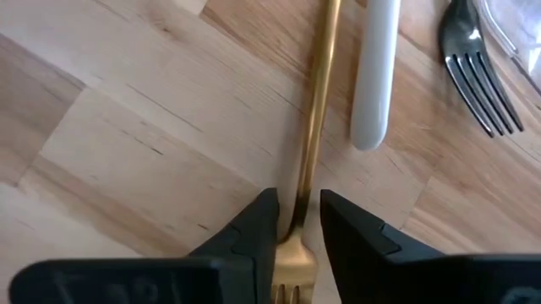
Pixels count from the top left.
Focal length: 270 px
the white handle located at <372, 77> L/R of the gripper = right
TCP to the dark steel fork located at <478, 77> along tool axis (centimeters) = 2.9
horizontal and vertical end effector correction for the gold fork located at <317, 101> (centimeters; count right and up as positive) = (0.6, 3.6)
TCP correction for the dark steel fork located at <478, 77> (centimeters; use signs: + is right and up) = (7.9, 4.4)
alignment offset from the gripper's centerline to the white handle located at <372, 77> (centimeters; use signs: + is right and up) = (2.6, 4.6)
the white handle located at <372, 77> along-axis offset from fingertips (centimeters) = 1.1
